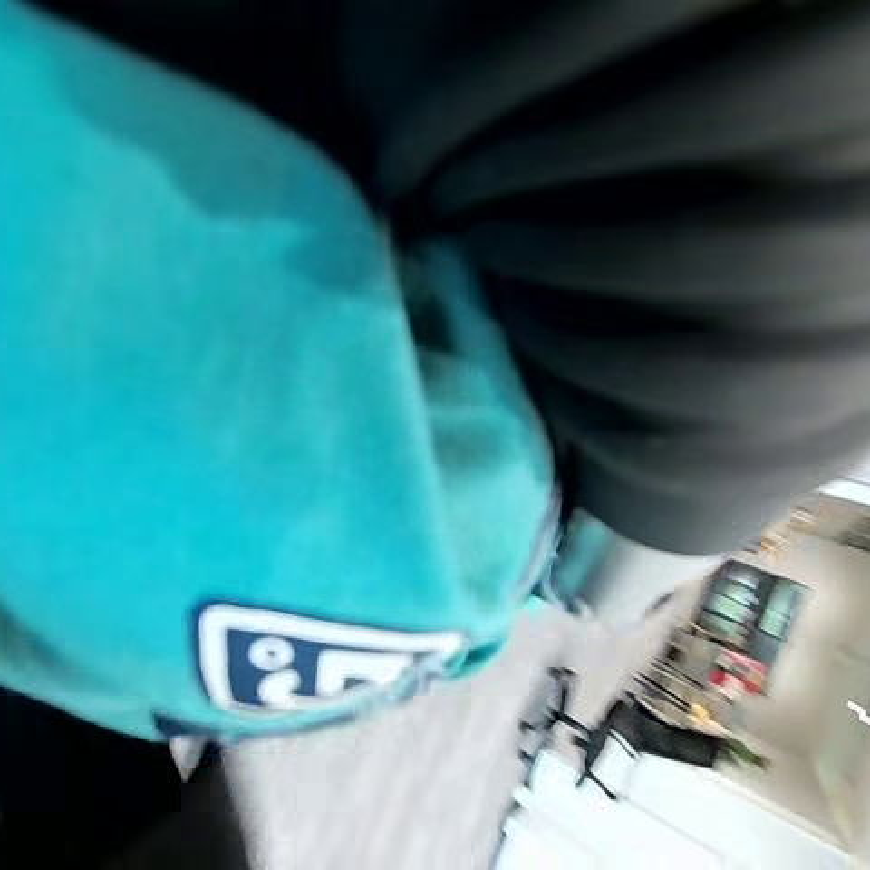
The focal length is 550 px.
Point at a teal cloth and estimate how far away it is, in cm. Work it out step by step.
Location: (167, 417)
Opposite edges: (159, 67), (173, 721)
Size in the image = sqrt((173 - 159)^2 + (721 - 67)^2) = 654 px
Real size: about 9.1 cm
Depth = focal length * real size / size in the image = 550 * 9.1 / 654 = 7.7 cm
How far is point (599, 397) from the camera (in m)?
0.07
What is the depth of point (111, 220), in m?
0.06
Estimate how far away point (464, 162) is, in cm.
6.1
